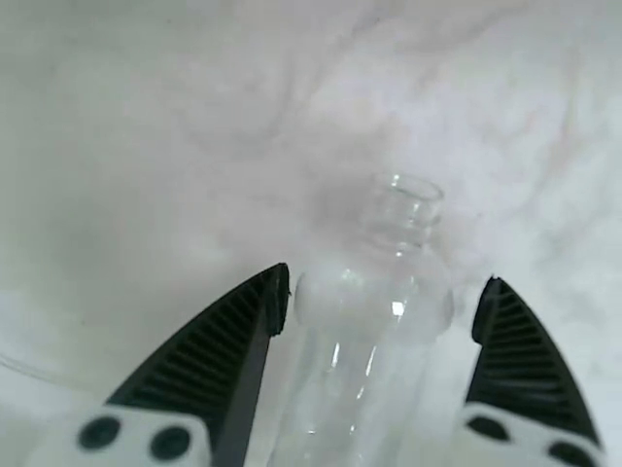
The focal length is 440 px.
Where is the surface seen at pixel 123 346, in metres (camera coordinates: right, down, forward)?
(-0.069, 0.040, 0.155)

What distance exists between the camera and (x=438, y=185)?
127mm

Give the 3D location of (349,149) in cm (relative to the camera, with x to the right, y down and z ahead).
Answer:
(0.8, -2.4, 12.4)

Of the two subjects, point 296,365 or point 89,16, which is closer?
point 89,16

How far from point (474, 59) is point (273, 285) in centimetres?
8.0

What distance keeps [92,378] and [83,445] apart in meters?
0.103

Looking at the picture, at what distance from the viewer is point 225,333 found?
0.103 metres

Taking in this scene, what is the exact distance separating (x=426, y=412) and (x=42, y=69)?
16.3cm

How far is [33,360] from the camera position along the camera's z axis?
0.520 feet

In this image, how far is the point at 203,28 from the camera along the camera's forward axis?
0.368 feet

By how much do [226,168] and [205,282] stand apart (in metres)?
0.039

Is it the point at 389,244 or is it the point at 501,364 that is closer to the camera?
the point at 501,364

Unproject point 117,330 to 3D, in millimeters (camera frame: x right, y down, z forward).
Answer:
(-70, 33, 151)

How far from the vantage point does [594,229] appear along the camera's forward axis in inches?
5.07

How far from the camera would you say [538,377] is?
8.9cm

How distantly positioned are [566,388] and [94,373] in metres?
0.151

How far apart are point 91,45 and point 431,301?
12.2cm

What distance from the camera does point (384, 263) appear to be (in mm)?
137

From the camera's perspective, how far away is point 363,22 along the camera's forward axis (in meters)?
0.111

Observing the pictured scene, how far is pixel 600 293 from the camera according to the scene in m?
0.137
